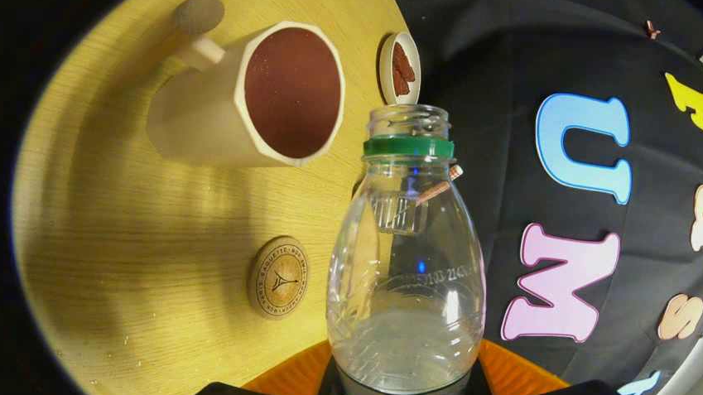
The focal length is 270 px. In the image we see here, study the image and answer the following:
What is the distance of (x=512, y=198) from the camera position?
0.57m

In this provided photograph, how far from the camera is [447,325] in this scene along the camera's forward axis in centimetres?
7.7

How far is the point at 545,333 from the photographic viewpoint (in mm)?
487

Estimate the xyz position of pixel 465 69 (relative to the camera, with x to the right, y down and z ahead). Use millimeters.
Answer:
(306, -445, 664)

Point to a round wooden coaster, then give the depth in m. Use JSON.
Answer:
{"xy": [278, 277], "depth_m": 0.265}

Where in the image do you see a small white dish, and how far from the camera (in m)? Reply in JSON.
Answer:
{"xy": [400, 68], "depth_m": 0.517}

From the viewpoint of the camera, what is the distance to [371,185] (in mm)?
94

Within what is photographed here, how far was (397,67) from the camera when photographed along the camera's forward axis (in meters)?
0.51

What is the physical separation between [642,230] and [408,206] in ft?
2.63

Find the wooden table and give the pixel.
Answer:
(145, 247)

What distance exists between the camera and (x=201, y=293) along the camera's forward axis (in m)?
0.18

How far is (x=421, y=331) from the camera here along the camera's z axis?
78 millimetres

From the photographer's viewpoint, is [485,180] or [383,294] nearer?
[383,294]

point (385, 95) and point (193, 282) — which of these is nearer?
point (193, 282)

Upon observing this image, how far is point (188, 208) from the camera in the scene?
0.606 ft

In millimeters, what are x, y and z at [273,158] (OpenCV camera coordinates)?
(-36, -21, 121)

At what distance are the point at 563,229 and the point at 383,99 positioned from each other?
544mm

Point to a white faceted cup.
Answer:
(268, 93)

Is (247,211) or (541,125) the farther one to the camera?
(541,125)

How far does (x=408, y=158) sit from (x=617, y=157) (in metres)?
0.76

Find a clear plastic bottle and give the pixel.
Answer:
(406, 272)

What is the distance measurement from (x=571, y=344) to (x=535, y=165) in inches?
23.13
